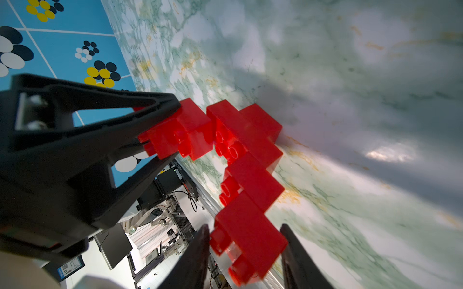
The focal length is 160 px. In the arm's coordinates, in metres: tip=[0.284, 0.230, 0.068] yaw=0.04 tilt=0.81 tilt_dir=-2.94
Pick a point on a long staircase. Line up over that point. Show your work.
Long staircase: at (250, 180)
Where the gripper would land: (297, 176)
Offset right in the image ≈ -0.005 m
Offset up in the image ≈ 0.029 m (measured parallel to the ground, though from here the point appears below the landing spot)
Image right, in the arm's axes = (cos(yaw), sin(yaw)) = (cos(0.04), sin(0.04)) = (0.999, 0.040)
Image up, in the arm's axes = (-sin(yaw), cos(yaw)) = (-0.040, 0.999)
Move = offset right · image right + offset up · image up = -0.005 · (0.999, 0.040) + 0.029 · (-0.040, 0.999) = (-0.006, 0.029) m
New position = tip + move = (0.284, 0.230) + (-0.006, 0.029) = (0.278, 0.259) m
Length of the move = √((-0.006)² + 0.029²) = 0.030 m
Lined up already (within 0.02 m)? 0.030 ≥ 0.02, so no
